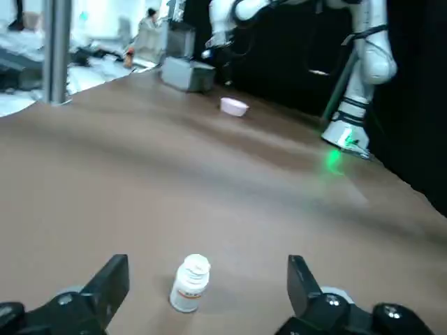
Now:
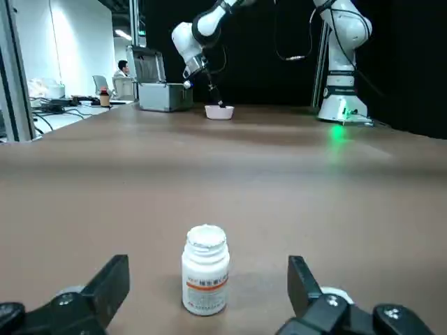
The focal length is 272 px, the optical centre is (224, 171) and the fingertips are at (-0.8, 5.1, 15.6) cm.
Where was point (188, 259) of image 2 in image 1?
[181, 276]
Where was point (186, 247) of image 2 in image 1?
[181, 267]
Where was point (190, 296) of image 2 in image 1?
[176, 298]
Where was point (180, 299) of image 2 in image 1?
[168, 296]
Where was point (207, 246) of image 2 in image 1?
[195, 273]
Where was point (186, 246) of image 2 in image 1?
[181, 266]
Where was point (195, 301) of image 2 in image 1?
[178, 302]
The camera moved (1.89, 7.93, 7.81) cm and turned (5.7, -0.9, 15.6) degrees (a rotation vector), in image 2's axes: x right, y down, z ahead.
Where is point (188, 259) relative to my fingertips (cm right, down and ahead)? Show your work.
In image 1: (181, 276)
Lens distortion: small
With the camera's turn undone = (181, 276) rotated by (-5.7, 0.9, -15.6) degrees = (218, 316)
Disparity in y = 316 - 259 = 57 px
Pixels from centre = 316 - 171 = 145 px
Depth = (focal length × move down - pixels from centre × move ahead) / disparity = (272 × 7.93 - 145 × 7.81) / 57 = (2156.96 - 1132.45) / 57 = 1024.51 / 57 = 18.0 cm
Right of the camera = (x - centre x) × depth / focal length = (188 - 224) × 18.0 / 272 = -2.4 cm
Down from the camera = (y - centre y) × depth / focal length = (259 - 171) × 18.0 / 272 = 5.8 cm
Offset = (right, down, depth) - fingertips = (-2.4, 5.8, 18.0) - (-0.8, 5.1, 15.6) = (-1.6, 0.7, 2.4) cm
Would closing now pinch that exact spot? no
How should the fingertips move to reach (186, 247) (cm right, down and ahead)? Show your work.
In image 1: (181, 267)
Lens distortion: small
With the camera's turn undone = (181, 267) rotated by (-5.7, 0.9, -15.6) degrees = (216, 306)
Disparity in y = 306 - 247 = 59 px
Pixels from centre = 306 - 171 = 135 px
Depth = (focal length × move down - pixels from centre × move ahead) / disparity = (272 × 7.93 - 135 × 7.81) / 59 = (2156.96 - 1054.35) / 59 = 1102.61 / 59 = 18.7 cm
Right of the camera = (x - centre x) × depth / focal length = (186 - 224) × 18.7 / 272 = -2.6 cm
Down from the camera = (y - centre y) × depth / focal length = (247 - 171) × 18.7 / 272 = 5.2 cm
Offset = (right, down, depth) - fingertips = (-2.6, 5.2, 18.7) - (-0.8, 5.1, 15.6) = (-1.8, 0.1, 3.1) cm
Would closing now pinch that exact spot? no
